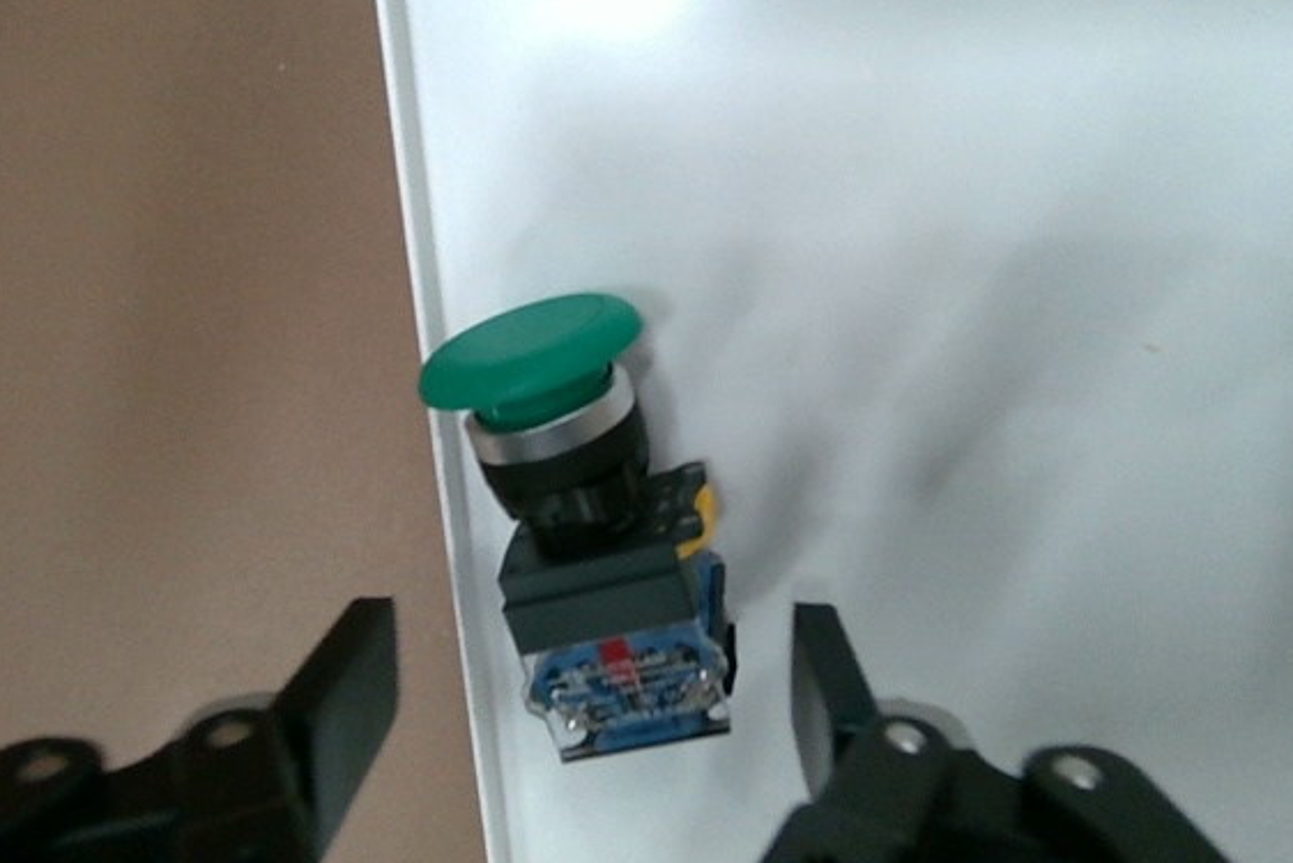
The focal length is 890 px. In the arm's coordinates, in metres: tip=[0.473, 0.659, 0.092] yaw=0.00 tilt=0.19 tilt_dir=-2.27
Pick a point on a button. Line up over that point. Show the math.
Button: pixel (608, 544)
Where the gripper would land: (602, 637)
Offset right in the image ~ 0.001 m
Offset up in the image ~ 0.018 m
Image right, in the arm's axes = (cos(yaw), sin(yaw)) = (cos(0.00), sin(0.00)) = (1.000, 0.000)
Image up, in the arm's axes = (-sin(yaw), cos(yaw)) = (0.000, 1.000)
Move = offset right * image right + offset up * image up = 0.001 * (1.000, 0.000) + 0.018 * (0.000, 1.000) = (0.001, 0.018) m
Target = tip + move = (0.473, 0.659) + (0.001, 0.018) = (0.474, 0.677) m
Distance to move = sqrt(0.001**2 + 0.018**2) = 0.018 m
Already lined up (within 0.02 m)? 0.018 < 0.02, so yes
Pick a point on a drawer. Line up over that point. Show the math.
Drawer: pixel (953, 111)
Where the gripper would land: (602, 637)
Offset right in the image ~ 0.062 m
Offset up in the image ~ 0.094 m
Image right, in the arm's axes = (cos(yaw), sin(yaw)) = (cos(0.00), sin(0.00)) = (1.000, 0.000)
Image up, in the arm's axes = (-sin(yaw), cos(yaw)) = (0.000, 1.000)
Move = offset right * image right + offset up * image up = 0.062 * (1.000, 0.000) + 0.094 * (0.000, 1.000) = (0.062, 0.094) m
Target = tip + move = (0.473, 0.659) + (0.062, 0.094) = (0.535, 0.753) m
Distance to move = sqrt(0.062**2 + 0.094**2) = 0.113 m
Already lined up (within 0.02 m)? 0.113 >= 0.02, so no
